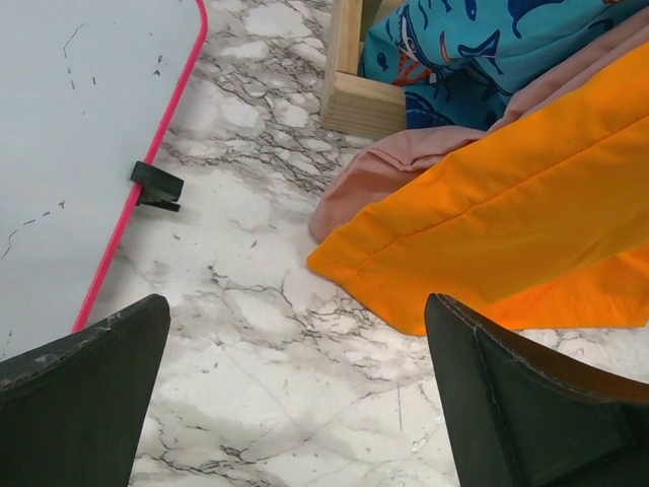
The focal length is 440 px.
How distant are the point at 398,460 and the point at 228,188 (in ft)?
0.757

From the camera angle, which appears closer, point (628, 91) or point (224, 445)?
point (628, 91)

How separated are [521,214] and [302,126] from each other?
21.2 cm

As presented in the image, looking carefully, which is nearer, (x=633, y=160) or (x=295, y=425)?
(x=633, y=160)

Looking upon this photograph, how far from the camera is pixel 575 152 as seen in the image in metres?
0.168

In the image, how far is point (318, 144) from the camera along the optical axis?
36.4cm

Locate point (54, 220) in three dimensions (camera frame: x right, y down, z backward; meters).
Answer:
(-0.146, -0.012, -0.234)

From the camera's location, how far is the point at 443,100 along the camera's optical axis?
1.047 feet

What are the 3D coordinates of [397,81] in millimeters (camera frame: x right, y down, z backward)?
(56, -125, -342)

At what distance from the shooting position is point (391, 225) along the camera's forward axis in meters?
0.260

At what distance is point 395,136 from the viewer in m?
0.298

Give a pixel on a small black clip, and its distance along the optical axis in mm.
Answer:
[157,187], 273 mm

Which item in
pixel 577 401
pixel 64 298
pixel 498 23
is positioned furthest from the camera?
pixel 64 298

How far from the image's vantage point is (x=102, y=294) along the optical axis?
290mm

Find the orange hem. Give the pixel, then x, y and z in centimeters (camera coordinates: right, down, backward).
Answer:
(576, 172), at (9.9, -2.8, -17.3)

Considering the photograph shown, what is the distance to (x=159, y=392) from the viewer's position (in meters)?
0.281

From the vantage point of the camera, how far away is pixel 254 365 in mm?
299

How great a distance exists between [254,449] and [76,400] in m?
0.218

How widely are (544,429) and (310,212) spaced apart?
0.279 m
